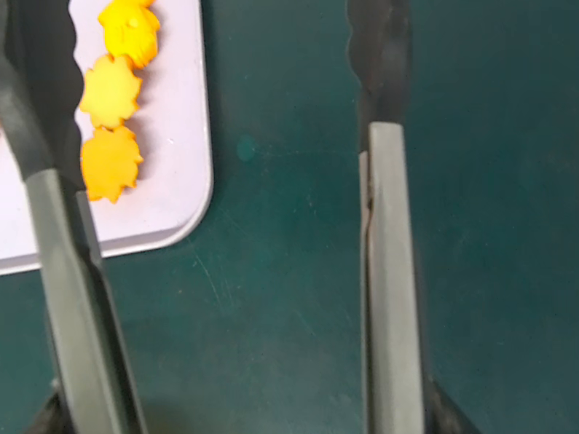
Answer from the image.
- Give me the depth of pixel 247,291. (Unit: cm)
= 27
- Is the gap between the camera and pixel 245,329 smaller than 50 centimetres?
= Yes.
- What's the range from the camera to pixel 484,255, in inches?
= 10
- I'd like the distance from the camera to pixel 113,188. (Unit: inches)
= 11
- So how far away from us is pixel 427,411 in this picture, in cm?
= 9
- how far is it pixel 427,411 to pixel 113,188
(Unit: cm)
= 23
